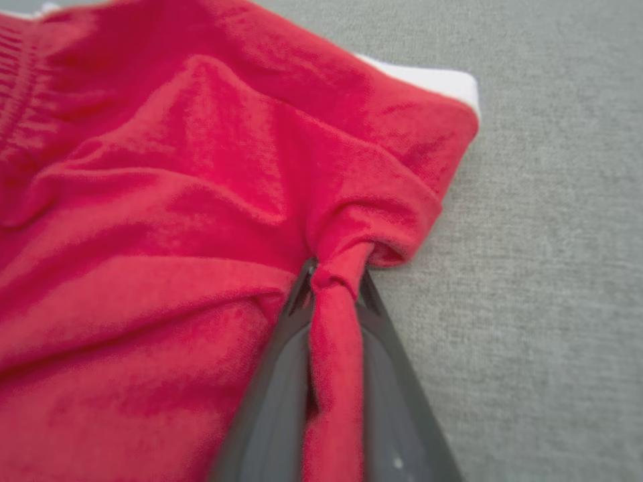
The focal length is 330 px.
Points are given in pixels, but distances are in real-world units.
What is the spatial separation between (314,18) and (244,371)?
0.196 metres

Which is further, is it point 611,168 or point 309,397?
point 611,168

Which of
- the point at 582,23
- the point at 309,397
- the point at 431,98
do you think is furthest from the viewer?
the point at 582,23

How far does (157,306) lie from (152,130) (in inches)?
2.17

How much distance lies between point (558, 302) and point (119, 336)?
113 mm

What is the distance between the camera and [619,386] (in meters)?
0.074

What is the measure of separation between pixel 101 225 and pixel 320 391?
0.248 feet

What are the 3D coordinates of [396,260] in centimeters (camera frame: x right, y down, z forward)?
(2.1, 0.5, 9.3)

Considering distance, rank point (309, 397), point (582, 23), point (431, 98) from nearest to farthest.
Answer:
1. point (309, 397)
2. point (431, 98)
3. point (582, 23)

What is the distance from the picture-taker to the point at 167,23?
0.321ft

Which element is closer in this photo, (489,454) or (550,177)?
(489,454)

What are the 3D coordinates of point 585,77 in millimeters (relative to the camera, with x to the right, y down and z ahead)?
(109, -67, 132)

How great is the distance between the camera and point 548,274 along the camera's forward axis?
8.9cm

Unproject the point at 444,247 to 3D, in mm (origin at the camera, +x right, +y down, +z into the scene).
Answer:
(36, 2, 98)

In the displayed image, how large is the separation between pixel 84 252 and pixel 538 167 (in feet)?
0.471

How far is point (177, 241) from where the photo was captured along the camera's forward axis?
9.4cm

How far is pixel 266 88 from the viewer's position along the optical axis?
99 millimetres

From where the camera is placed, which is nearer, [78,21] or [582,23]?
[78,21]

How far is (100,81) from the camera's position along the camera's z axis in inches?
4.13

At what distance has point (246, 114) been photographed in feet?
0.324

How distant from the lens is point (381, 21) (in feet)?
0.586

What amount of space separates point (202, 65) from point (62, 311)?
0.081 meters

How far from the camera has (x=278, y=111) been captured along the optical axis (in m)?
0.098
